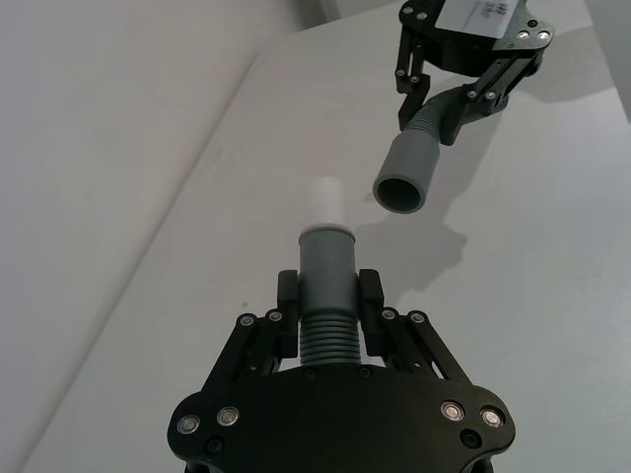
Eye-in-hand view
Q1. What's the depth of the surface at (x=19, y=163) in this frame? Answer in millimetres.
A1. 359

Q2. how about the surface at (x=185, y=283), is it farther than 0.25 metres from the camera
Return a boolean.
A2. true

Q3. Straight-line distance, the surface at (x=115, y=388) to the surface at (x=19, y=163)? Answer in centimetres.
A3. 23.1

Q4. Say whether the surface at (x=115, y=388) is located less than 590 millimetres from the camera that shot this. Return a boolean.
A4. true

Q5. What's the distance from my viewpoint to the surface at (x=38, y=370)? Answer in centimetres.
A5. 37.9

